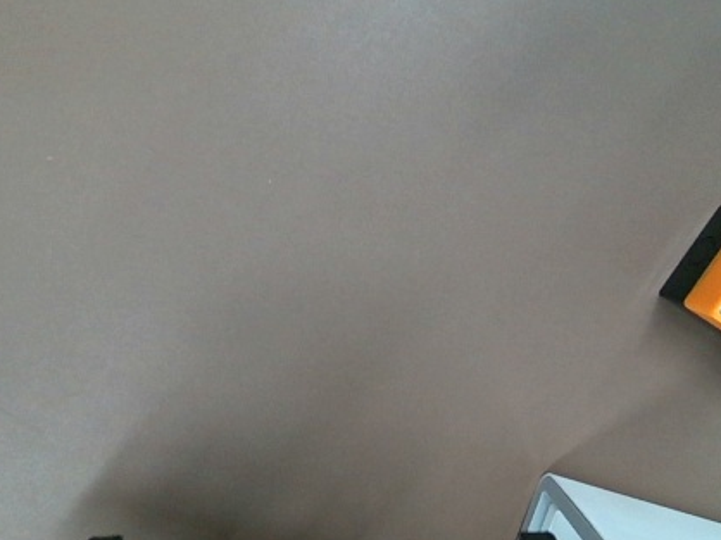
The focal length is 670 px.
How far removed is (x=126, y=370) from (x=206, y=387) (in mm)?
50

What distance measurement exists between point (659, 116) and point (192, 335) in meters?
0.318

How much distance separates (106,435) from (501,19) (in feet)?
1.156

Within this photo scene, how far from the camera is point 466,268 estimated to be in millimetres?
417

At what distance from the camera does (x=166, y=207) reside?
403mm

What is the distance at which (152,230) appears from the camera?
40.5 cm

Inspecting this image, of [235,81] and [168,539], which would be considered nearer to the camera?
[235,81]

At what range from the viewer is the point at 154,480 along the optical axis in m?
0.428

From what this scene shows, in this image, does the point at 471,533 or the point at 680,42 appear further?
the point at 471,533

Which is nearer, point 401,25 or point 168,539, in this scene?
point 401,25

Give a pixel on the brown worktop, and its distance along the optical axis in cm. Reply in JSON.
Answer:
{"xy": [242, 164], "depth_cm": 40.2}

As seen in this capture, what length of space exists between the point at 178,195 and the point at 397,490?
0.236 m

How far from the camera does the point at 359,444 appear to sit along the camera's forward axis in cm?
43.1

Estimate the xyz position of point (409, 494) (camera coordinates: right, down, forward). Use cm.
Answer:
(3.3, 15.0, 43.8)

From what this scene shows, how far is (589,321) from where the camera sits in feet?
1.399

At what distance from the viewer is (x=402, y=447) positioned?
17.05 inches

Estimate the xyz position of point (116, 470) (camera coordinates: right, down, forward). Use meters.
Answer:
(-0.158, 0.130, 0.425)

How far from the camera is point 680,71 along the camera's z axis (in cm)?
40.6
